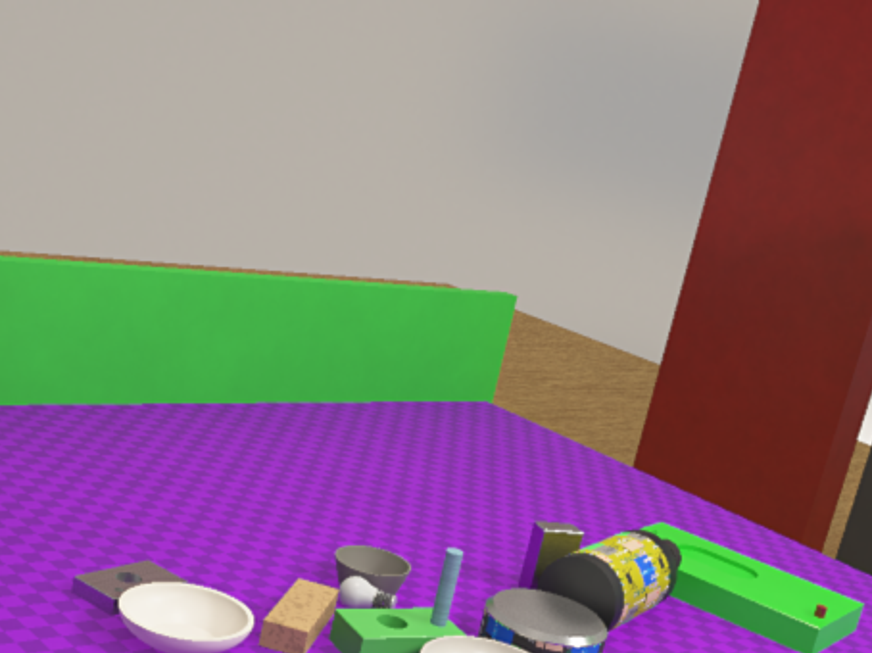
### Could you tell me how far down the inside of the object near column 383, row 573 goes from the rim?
approximately 19 mm

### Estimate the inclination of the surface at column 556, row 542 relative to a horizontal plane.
approximately 89°

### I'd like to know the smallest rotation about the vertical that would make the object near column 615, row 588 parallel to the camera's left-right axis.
approximately 58°

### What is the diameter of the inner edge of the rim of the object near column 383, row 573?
approximately 53 mm

